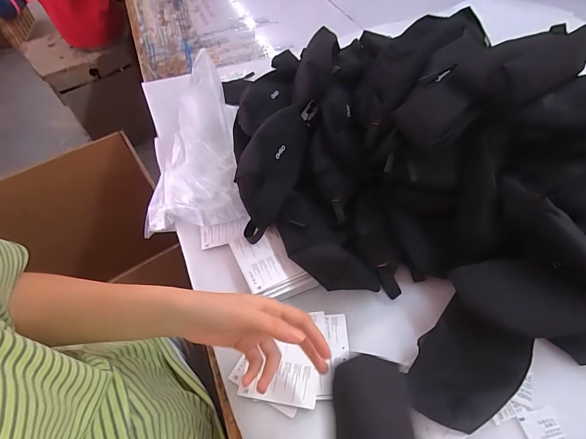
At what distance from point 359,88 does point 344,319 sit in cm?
34.6

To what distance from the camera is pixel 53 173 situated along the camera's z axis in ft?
3.612

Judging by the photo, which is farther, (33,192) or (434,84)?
(33,192)

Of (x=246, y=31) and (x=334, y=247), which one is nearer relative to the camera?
(x=334, y=247)

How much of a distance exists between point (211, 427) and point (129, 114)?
1.586m

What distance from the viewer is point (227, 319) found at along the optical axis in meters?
0.313

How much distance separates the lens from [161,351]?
44.3 cm

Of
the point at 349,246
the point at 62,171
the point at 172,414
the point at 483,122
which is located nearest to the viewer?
the point at 172,414

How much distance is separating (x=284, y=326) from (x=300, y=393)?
127 millimetres

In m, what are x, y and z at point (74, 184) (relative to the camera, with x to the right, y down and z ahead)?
(-0.703, -0.113, 1.110)

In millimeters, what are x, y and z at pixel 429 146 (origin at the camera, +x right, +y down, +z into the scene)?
(162, -87, 404)

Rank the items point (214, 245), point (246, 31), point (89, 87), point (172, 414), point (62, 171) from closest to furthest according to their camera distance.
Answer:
1. point (172, 414)
2. point (214, 245)
3. point (246, 31)
4. point (62, 171)
5. point (89, 87)

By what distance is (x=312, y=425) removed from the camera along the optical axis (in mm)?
371

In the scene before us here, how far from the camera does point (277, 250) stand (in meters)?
0.492

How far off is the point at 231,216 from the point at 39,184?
91.5 centimetres

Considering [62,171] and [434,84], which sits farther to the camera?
[62,171]

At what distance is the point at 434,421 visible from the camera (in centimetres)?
36.3

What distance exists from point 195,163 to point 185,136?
0.187ft

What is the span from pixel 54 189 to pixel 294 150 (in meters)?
0.987

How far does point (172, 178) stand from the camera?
0.546 metres

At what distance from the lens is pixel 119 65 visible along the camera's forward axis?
154.6 cm

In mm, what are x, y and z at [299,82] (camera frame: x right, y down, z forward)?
(11, -230, 578)

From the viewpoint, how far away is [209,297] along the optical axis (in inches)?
13.04
